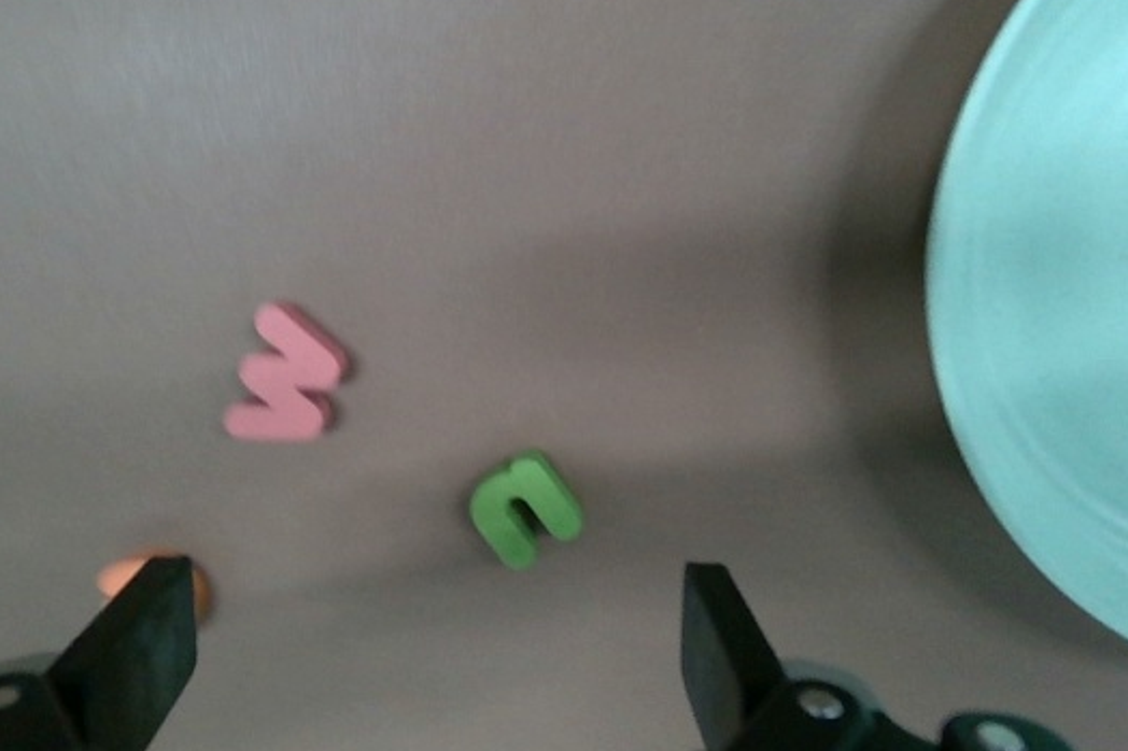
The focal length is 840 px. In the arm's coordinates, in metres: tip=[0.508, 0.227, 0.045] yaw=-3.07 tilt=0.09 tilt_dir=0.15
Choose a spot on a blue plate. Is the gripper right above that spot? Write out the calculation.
Blue plate: pixel (1058, 224)
Where the gripper would land: (473, 493)
Error right in the image ≈ 0.137 m
Error up in the image ≈ 0.067 m
Image right, in the arm's axes = (cos(yaw), sin(yaw)) = (cos(-3.07), sin(-3.07)) = (-0.997, -0.072)
Image up, in the arm's axes = (-sin(yaw), cos(yaw)) = (0.072, -0.997)
Move = error right × image right + error up × image up = 0.137 × (-0.997, -0.072) + 0.067 × (0.072, -0.997) = (-0.132, -0.077) m
Target = tip + move = (0.508, 0.227) + (-0.132, -0.077) = (0.376, 0.150) m
Length of the move = √((-0.132)² + (-0.077)²) = 0.153 m
Lined up (within 0.02 m)? 0.153 ≥ 0.02, so no
